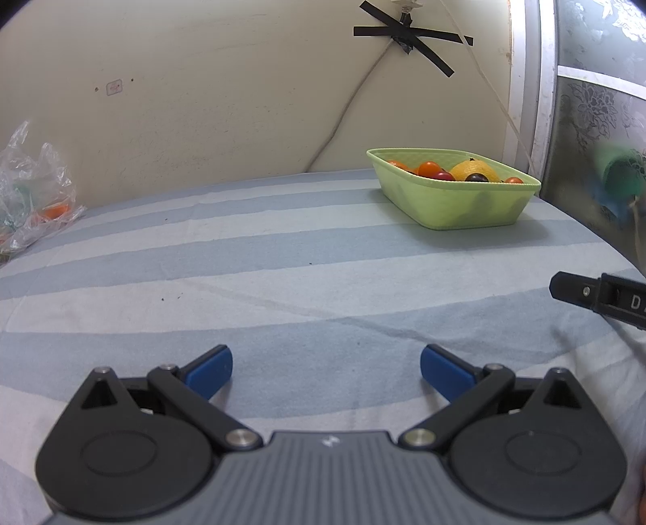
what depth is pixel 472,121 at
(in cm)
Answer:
approximately 48.9 cm
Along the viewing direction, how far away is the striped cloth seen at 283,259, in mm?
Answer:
approximately 241 mm
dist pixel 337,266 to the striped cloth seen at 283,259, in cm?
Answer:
approximately 4.5 cm
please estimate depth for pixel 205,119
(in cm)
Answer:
approximately 41.4 cm
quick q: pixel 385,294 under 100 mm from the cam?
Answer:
no
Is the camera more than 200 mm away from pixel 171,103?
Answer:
yes
